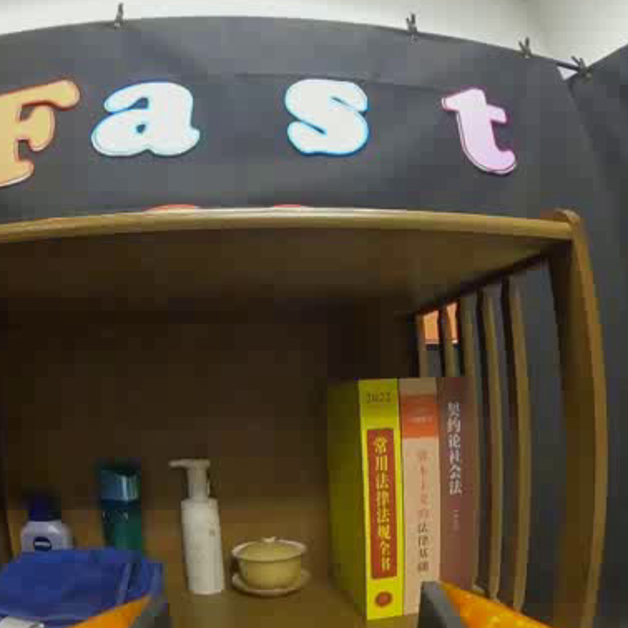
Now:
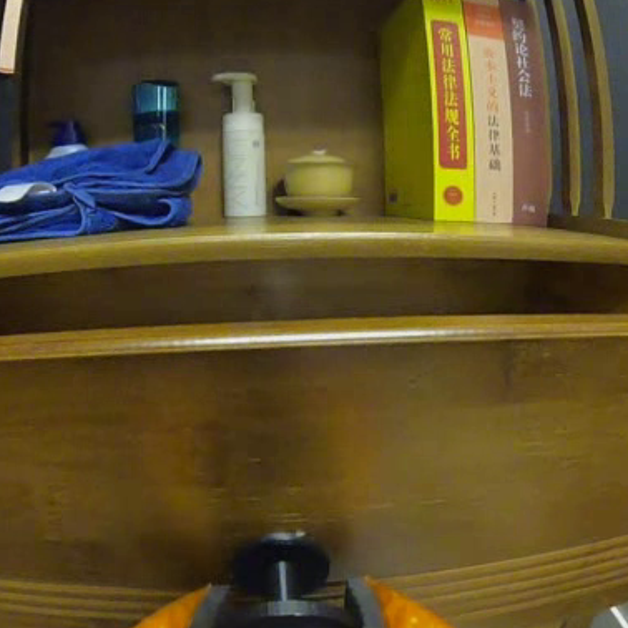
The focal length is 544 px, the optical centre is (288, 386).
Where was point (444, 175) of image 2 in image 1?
[376, 583]
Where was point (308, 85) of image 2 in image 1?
[258, 453]
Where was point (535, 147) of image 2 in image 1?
[462, 539]
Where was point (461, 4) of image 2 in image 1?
[398, 401]
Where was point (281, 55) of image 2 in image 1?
[233, 415]
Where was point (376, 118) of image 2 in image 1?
[323, 486]
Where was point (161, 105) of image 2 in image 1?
[125, 495]
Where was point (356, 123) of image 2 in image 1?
[304, 491]
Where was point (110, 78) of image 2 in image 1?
[74, 439]
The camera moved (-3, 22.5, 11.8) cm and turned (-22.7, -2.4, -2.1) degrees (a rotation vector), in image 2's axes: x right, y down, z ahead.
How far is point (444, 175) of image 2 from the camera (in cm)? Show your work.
Same point in image 1: (376, 583)
Lens distortion: too large to triangulate
Depth by eye ≈ 42.3 cm
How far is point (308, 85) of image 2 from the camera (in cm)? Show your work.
Same point in image 1: (258, 453)
Lens distortion: too large to triangulate
Depth by eye ≈ 53.4 cm
